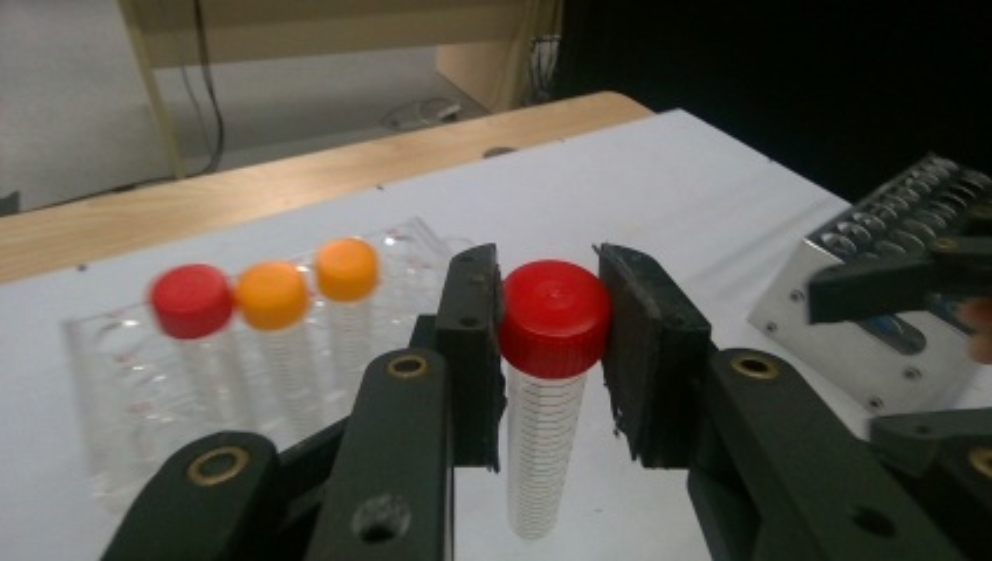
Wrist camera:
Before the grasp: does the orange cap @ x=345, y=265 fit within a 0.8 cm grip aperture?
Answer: no
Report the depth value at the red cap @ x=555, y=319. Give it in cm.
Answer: The estimated depth of the red cap @ x=555, y=319 from the camera is 9.6 cm.
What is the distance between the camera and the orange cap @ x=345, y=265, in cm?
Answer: The distance from the camera to the orange cap @ x=345, y=265 is 16.4 cm.
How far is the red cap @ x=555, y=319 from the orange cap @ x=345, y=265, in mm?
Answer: The real-world distance between the red cap @ x=555, y=319 and the orange cap @ x=345, y=265 is approximately 91 mm.
